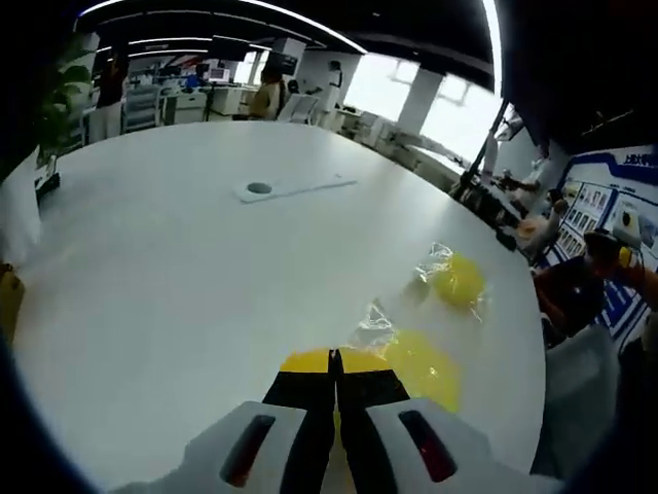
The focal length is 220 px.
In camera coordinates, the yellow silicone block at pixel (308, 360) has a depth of eighty-nine millimetres.
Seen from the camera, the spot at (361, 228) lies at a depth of three hundred thirty-seven millimetres.
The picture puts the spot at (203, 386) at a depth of one hundred nine millimetres.
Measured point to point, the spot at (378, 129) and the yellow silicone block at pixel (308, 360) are five thousand twenty-three millimetres apart.
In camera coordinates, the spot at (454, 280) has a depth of two hundred fifty-two millimetres.
